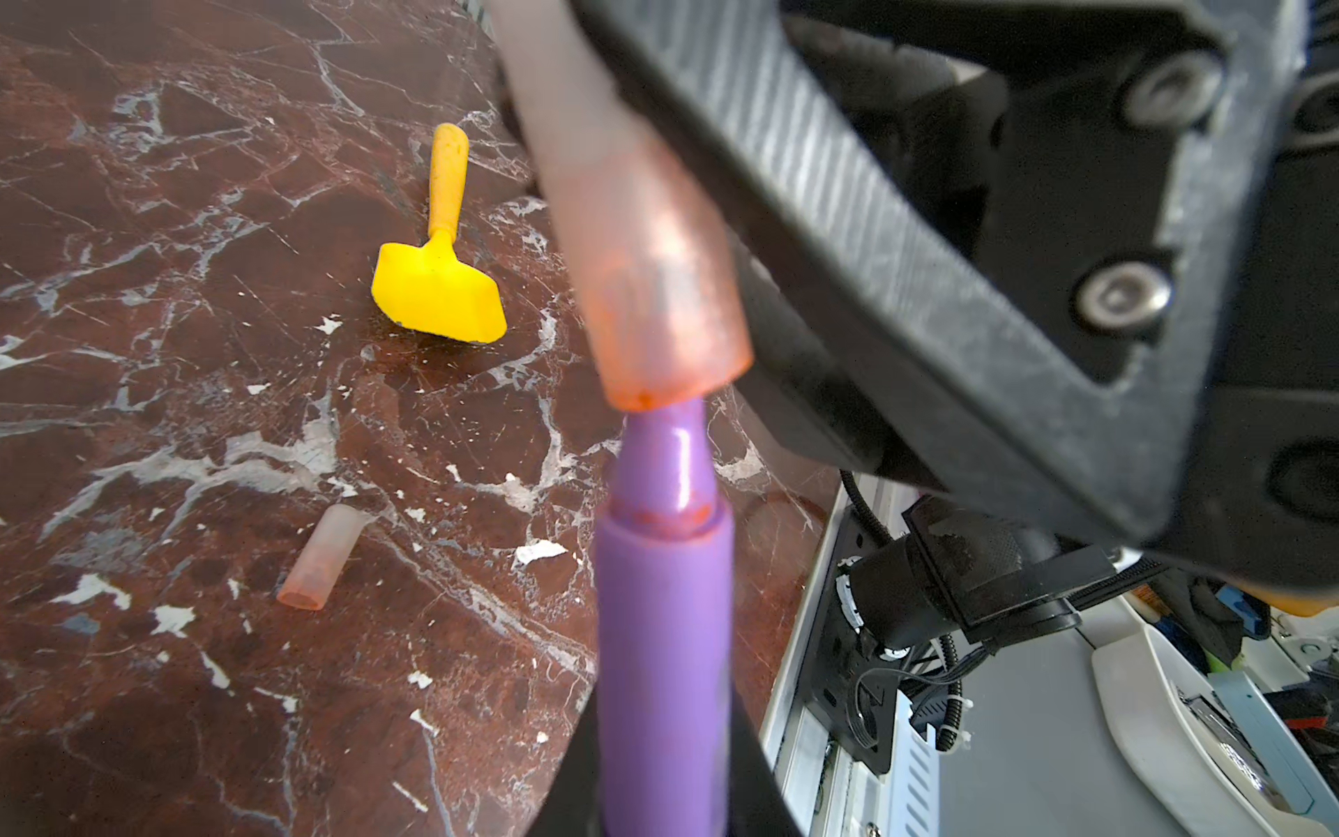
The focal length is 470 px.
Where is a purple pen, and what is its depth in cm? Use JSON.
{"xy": [667, 521], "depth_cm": 4.3}
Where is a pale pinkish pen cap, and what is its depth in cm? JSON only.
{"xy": [314, 577], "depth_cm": 17.6}
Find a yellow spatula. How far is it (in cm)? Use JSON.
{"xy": [429, 291], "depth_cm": 28.9}
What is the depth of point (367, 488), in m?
0.22
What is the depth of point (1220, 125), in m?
0.05
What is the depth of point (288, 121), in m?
0.31
